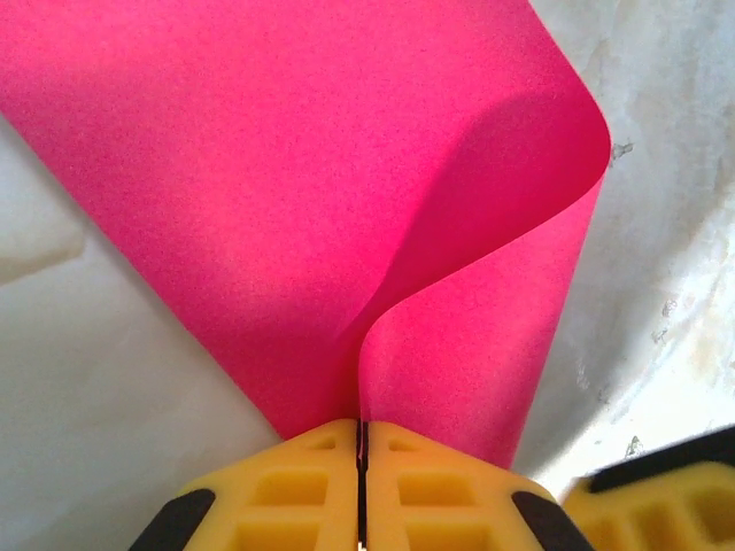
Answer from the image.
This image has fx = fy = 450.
Estimate depth: point x=89, y=511.
[A] 3.8 cm
[B] 7.0 cm
[C] 23.7 cm
[D] 12.9 cm
-> B
Depth estimate for point x=555, y=458, please.
[A] 8.2 cm
[B] 14.1 cm
[C] 42.2 cm
[D] 24.4 cm
-> B
What distance separates point x=401, y=474 from the camera?
[A] 3.8 cm
[B] 12.9 cm
[C] 23.7 cm
[D] 7.0 cm
-> D
Can you tell me whether point x=497, y=496 or point x=329, y=344 is closer to the camera?
[A] point x=329, y=344
[B] point x=497, y=496
-> B
Camera-to-point x=192, y=370 range?
[A] 1.7 cm
[B] 3.5 cm
[C] 7.5 cm
[D] 0.8 cm
-> C
Work out how far point x=132, y=317 is from the camera's viewpoint.
[A] 6.9 cm
[B] 3.9 cm
[C] 12.1 cm
-> A
